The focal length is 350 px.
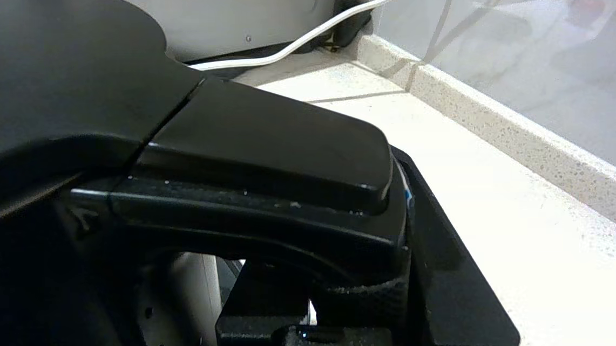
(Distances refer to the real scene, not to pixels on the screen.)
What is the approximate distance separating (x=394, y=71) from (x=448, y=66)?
82 mm

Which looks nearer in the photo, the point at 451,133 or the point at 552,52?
the point at 552,52

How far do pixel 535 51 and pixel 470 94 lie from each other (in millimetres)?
86

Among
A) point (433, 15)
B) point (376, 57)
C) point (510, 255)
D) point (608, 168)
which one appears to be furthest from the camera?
point (376, 57)

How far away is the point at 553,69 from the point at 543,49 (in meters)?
0.025

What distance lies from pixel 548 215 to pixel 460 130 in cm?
15.2

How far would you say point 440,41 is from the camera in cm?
45.5

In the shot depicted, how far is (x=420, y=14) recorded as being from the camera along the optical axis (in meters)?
0.459

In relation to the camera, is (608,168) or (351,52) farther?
(351,52)

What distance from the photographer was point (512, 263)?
297mm

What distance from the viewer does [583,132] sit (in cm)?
37.3

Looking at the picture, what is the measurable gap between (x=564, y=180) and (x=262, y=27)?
1.369 ft

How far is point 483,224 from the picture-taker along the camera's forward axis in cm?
32.9

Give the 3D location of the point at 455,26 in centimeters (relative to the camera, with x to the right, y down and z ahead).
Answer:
(18.8, -18.7, 43.1)

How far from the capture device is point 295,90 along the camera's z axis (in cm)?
48.2

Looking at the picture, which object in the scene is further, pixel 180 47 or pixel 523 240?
pixel 180 47

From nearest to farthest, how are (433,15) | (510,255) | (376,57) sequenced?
(510,255), (433,15), (376,57)

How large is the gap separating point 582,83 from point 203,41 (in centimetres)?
43.3

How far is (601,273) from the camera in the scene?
11.72 inches

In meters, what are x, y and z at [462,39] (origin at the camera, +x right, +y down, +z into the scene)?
(0.197, -0.171, 0.433)

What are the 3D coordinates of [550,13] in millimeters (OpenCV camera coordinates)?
(260, -171, 357)

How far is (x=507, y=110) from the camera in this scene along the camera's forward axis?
1.384 feet

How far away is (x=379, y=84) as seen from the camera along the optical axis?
520 mm
